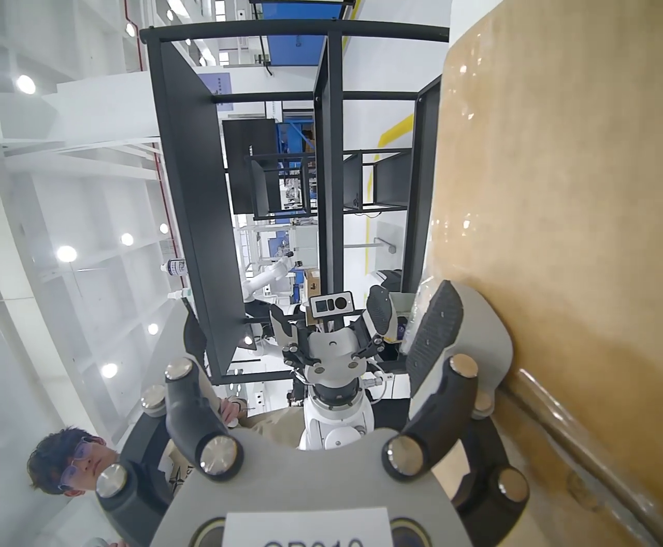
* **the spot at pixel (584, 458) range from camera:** 2.3 inches
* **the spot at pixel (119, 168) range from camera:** 150.1 inches
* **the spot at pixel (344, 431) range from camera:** 13.2 inches
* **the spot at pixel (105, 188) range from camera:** 143.2 inches
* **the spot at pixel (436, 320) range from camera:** 3.5 inches
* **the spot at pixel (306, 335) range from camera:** 11.2 inches
